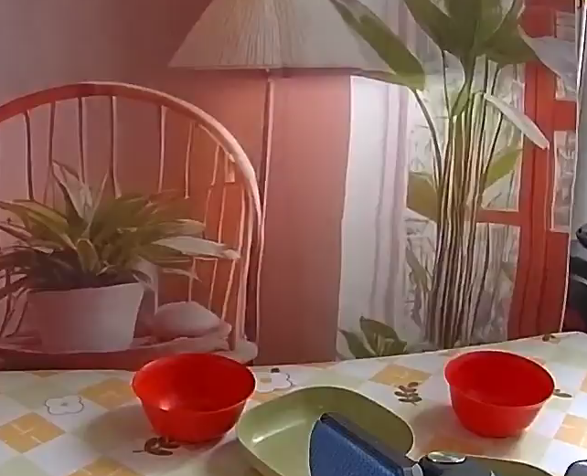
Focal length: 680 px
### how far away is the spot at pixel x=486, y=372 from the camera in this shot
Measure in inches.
I'd estimate 28.6 in.

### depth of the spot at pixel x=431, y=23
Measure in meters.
The spot at pixel x=431, y=23 sits about 0.866 m away.

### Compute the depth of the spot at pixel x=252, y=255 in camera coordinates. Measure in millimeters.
It's roughly 877 mm from the lens.

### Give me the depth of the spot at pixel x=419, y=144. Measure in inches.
The depth is 35.9 in.

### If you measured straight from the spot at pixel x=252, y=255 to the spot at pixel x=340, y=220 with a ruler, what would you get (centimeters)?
It's about 12.6 cm.

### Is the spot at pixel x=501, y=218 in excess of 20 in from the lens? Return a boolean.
true

